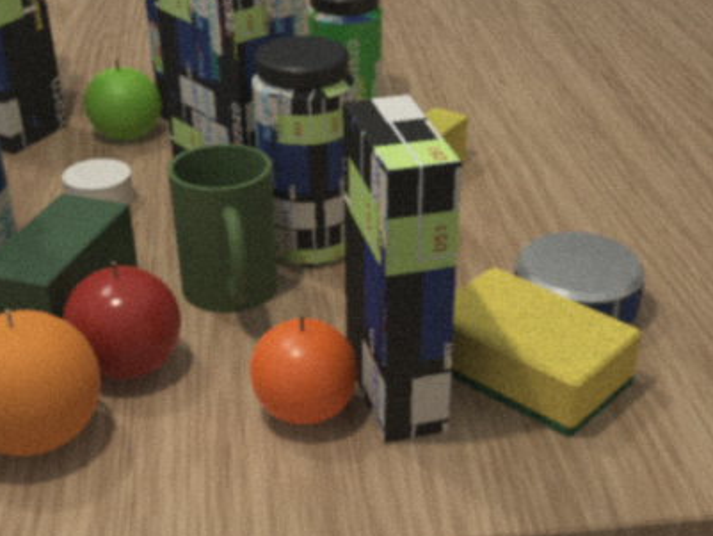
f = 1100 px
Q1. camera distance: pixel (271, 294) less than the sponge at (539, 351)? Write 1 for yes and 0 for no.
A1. 0

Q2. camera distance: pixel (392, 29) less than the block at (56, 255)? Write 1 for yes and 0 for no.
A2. 0

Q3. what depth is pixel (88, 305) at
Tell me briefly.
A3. It's 25.1 inches away.

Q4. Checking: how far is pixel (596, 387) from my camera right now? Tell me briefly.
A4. 24.4 inches.

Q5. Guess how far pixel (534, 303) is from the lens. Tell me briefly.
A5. Roughly 26.3 inches from the viewpoint.

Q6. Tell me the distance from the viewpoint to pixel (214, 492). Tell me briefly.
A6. Roughly 23.0 inches from the viewpoint.

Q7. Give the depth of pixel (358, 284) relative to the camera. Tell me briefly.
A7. Approximately 24.5 inches.

